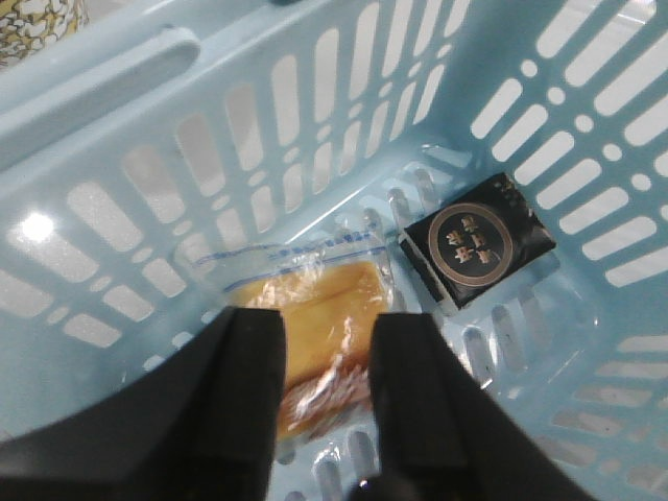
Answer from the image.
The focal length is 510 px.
What is the distance between the camera and the spot at pixel [384, 437] in cm? Round it.
8
Let me know whether the spot at pixel [135, 431] is farther from the camera than 3 centimeters. Yes or no?
Yes.
depth check: the spot at pixel [561, 374] vs the spot at pixel [383, 25], which is farther
spot at pixel [561, 374]
From this vantage point, how far off is the spot at pixel [261, 79] in cm? Round it.
17
Compute the depth of the spot at pixel [73, 377] in camera coordinates. Report lengths in cm. Round it.
23
Is the spot at pixel [545, 333] in excess of 10 centimeters from the lens? Yes or no?
Yes.
